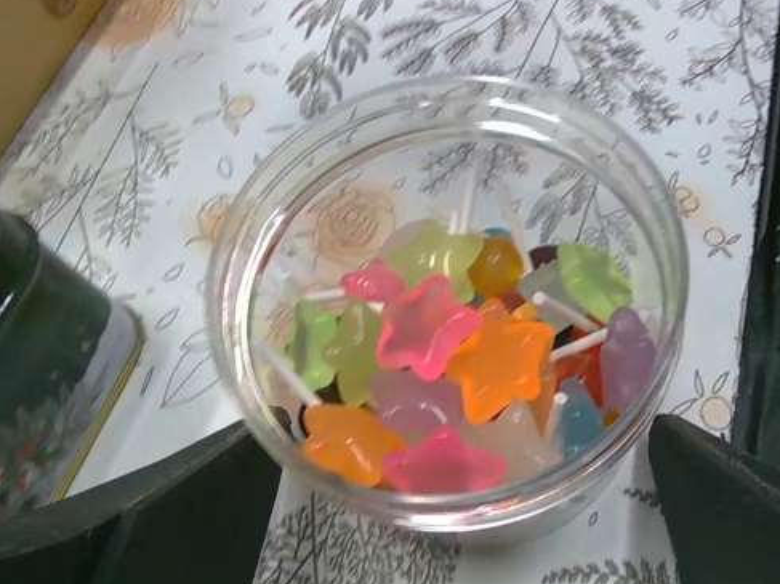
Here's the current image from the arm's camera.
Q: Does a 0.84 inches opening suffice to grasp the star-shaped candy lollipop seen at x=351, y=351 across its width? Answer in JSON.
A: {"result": true}
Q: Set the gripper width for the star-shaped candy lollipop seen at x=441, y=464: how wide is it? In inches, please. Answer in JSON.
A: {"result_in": 0.5}
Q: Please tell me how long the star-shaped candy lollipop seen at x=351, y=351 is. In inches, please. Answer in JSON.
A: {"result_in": 0.8}
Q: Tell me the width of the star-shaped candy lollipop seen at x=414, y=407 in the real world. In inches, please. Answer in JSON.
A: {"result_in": 0.6}
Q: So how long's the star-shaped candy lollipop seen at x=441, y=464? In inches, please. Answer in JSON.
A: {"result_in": 0.8}
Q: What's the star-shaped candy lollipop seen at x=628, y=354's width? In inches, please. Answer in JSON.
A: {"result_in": 0.4}
